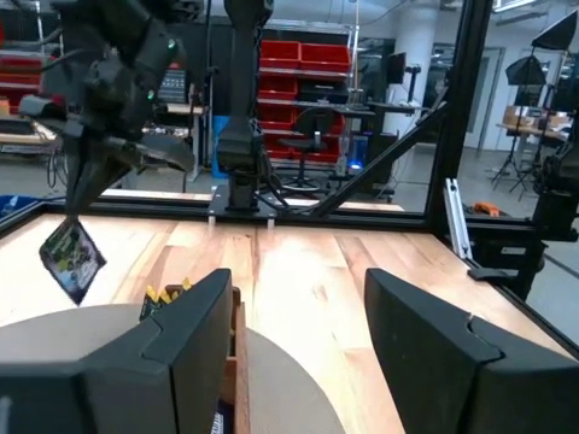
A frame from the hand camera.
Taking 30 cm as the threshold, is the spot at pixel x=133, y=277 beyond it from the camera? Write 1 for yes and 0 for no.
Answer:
1
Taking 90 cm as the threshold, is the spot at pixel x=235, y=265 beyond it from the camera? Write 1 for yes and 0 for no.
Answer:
0
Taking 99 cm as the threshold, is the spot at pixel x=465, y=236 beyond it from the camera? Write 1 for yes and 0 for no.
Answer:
0
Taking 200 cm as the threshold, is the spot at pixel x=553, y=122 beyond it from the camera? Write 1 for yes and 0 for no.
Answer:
1
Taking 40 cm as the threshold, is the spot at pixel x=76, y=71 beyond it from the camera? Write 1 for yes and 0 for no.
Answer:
0
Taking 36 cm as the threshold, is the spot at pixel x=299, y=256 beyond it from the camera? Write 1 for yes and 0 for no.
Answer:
1
